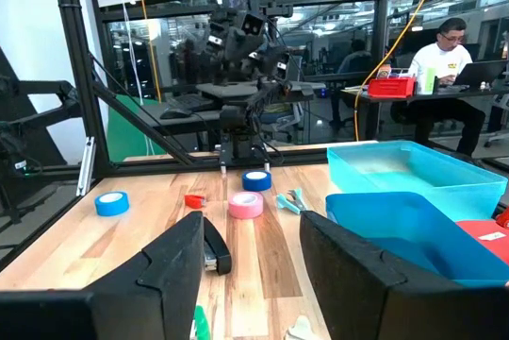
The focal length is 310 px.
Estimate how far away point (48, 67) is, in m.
2.732
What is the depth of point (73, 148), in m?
3.038
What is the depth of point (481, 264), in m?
0.290
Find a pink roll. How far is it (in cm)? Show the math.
Location: (245, 209)
Opposite edges: (229, 205), (262, 205)
Size in pixels = 262 - 229 = 33 px
Actual size: about 5.7 cm
Depth = focal length * actual size / size in pixels = 310 * 5.7 / 33 = 53.5 cm
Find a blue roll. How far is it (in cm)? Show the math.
Location: (111, 202)
Opposite edges: (95, 204), (128, 204)
Size in pixels = 128 - 95 = 33 px
Actual size: about 5.9 cm
Depth = focal length * actual size / size in pixels = 310 * 5.9 / 33 = 55.4 cm
